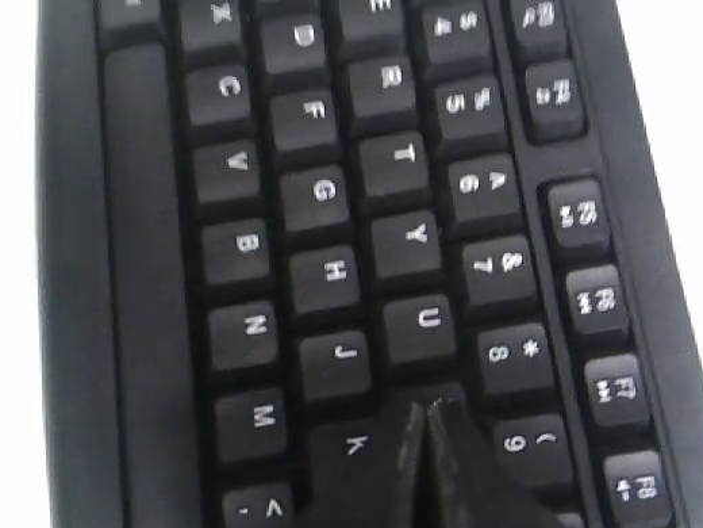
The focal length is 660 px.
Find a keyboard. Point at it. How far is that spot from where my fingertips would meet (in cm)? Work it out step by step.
Where the fingertips would meet: at (423, 484), depth ≈ 12.0 cm
Keyboard: at (323, 203), depth ≈ 14.9 cm
Forward = object depth - fingertip depth = 14.9 - 12.0 = 2.9 cm
Right of the fingertips ≈ -2.2 cm
Down from the fingertips ≈ -5.5 cm
Straight-line distance = √(forward² + right² + down²) = √(2.9² + (-2.2)² + (-5.5)²) = 6.6 cm
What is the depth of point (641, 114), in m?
0.150
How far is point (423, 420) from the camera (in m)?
0.106
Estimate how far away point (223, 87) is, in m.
0.155
